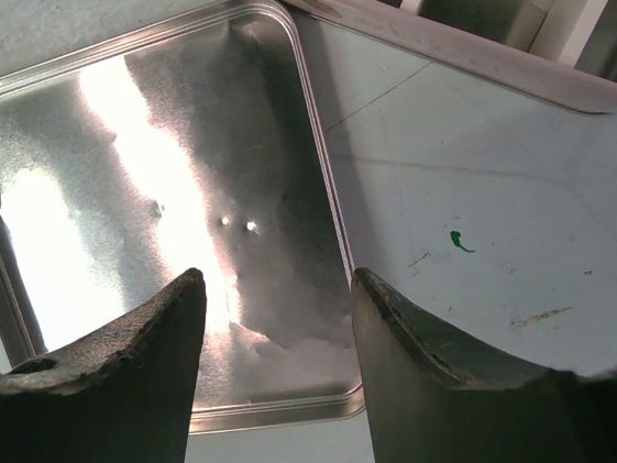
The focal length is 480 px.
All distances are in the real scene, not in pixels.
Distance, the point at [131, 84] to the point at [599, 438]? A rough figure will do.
approx. 0.21 m

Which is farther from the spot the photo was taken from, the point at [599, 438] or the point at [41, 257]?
the point at [41, 257]

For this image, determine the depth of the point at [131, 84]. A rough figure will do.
approx. 0.21 m

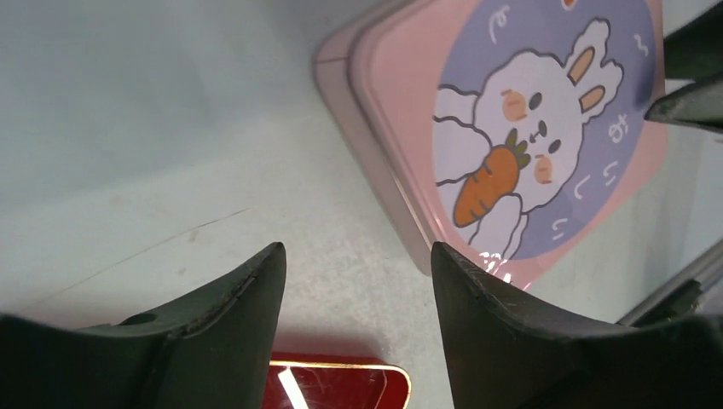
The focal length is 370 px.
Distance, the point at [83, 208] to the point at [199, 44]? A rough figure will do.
approx. 0.09 m

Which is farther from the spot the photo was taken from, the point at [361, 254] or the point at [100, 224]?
the point at [361, 254]

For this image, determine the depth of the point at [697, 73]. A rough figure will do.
approx. 0.24 m

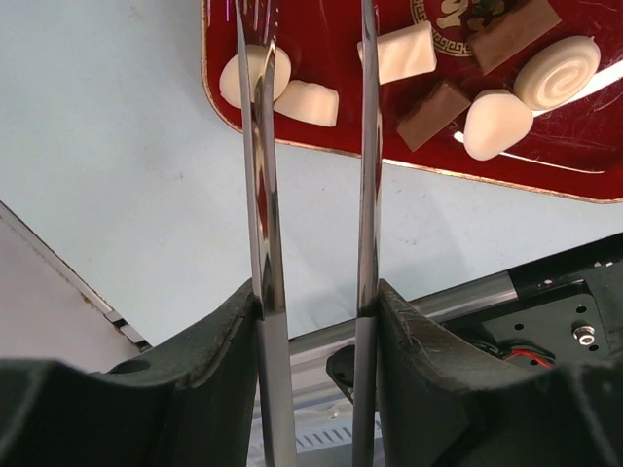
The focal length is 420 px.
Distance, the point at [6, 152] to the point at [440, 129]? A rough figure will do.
approx. 0.27 m

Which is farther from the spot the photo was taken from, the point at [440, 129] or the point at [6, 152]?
the point at [6, 152]

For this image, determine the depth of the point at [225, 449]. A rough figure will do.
approx. 0.08 m

